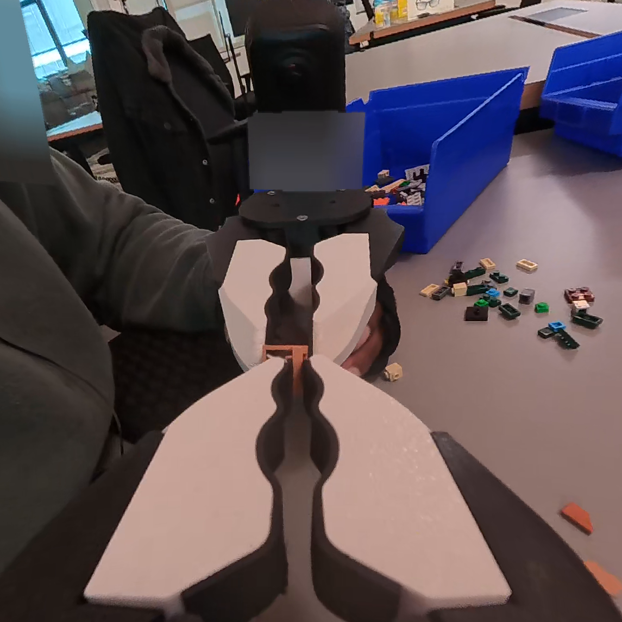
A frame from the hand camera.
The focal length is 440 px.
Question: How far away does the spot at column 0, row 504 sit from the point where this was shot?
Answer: Roughly 19.8 centimeters.

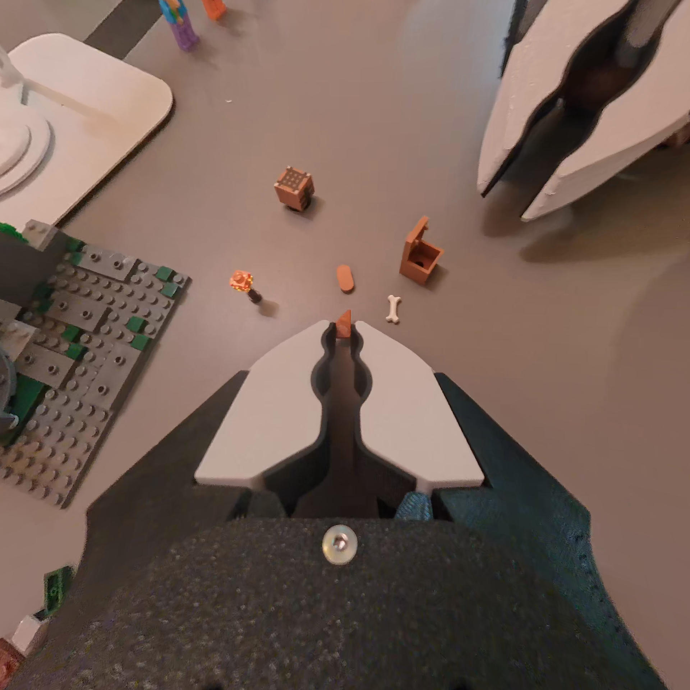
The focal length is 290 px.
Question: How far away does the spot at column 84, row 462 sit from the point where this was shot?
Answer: Roughly 14.1 centimeters.

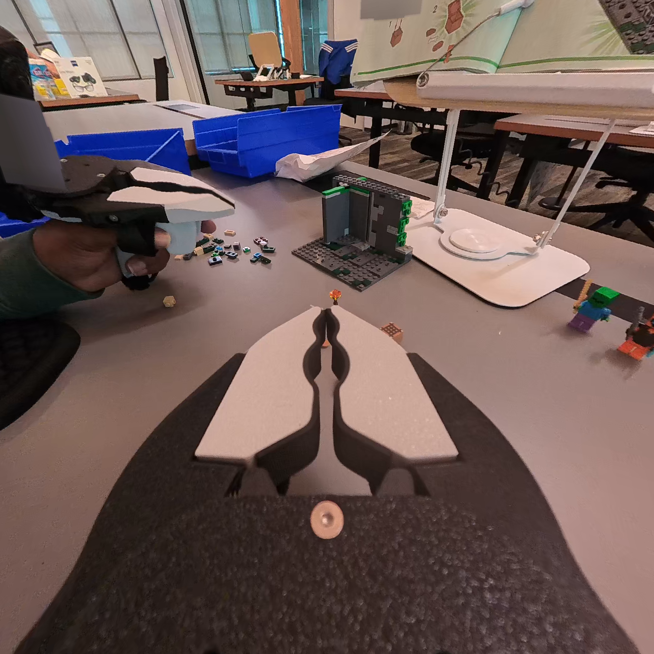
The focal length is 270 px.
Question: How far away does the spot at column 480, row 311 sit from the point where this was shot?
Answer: Roughly 28.0 centimeters.

